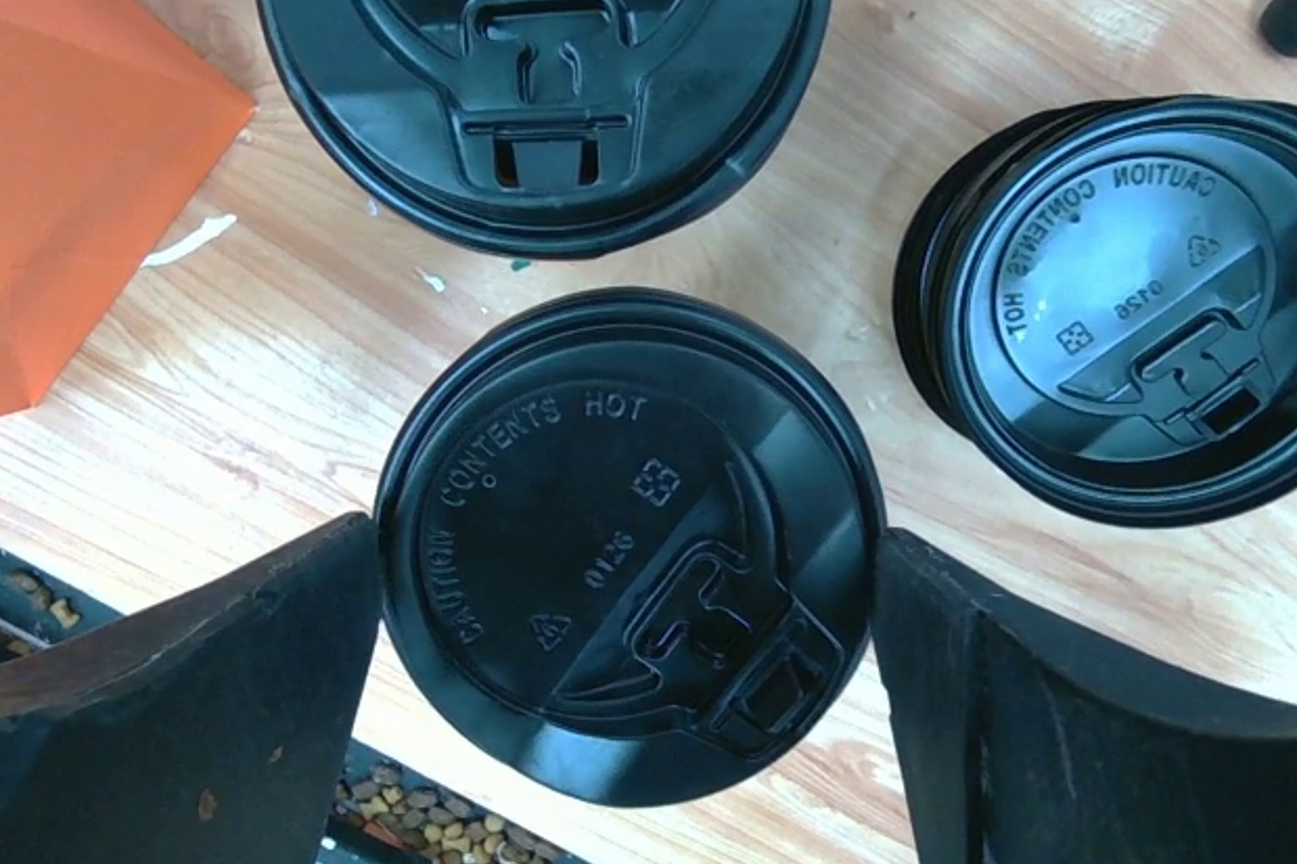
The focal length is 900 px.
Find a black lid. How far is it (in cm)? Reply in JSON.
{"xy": [547, 82], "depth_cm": 13.1}
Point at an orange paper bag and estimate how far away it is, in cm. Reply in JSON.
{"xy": [11, 124], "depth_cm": 16.7}
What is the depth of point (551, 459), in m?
0.141
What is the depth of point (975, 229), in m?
0.191
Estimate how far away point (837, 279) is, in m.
0.253
